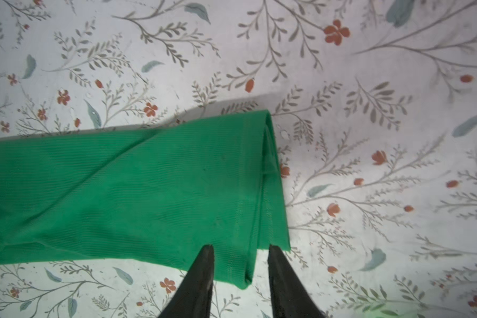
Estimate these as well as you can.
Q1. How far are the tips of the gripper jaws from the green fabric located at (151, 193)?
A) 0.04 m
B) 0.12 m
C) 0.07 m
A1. B) 0.12 m

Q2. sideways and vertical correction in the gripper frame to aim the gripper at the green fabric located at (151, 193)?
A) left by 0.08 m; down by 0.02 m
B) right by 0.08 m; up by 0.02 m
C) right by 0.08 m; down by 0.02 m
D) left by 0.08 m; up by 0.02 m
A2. A) left by 0.08 m; down by 0.02 m

